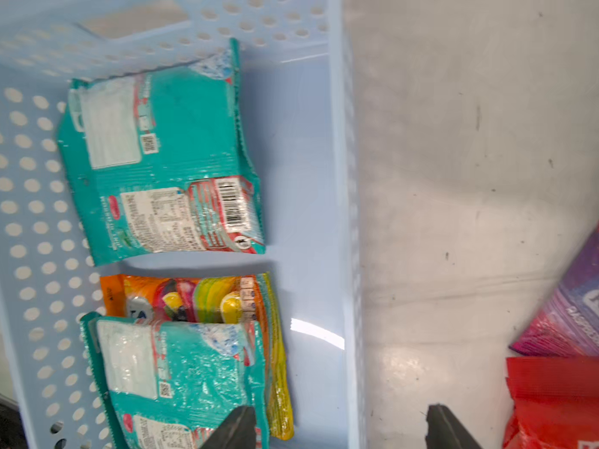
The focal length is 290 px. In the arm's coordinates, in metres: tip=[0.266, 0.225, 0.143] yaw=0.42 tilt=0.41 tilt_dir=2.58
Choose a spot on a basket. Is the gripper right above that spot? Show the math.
Basket: pixel (16, 47)
Spot straight below the gripper: (381, 306)
Offset right in the image ≈ -0.228 m
Offset up in the image ≈ 0.162 m
Image right, in the arm's axes = (cos(yaw), sin(yaw)) = (cos(0.42), sin(0.42)) = (0.913, 0.408)
Image up, in the arm's axes = (-sin(yaw), cos(yaw)) = (-0.408, 0.913)
Move = offset right · image right + offset up · image up = -0.228 · (0.913, 0.408) + 0.162 · (-0.408, 0.913) = (-0.274, 0.055) m
Target = tip + move = (0.266, 0.225) + (-0.274, 0.055) = (-0.008, 0.280) m
Distance to move = √((-0.274)² + 0.055²) = 0.279 m
Lined up (within 0.02 m)? 0.279 ≥ 0.02, so no
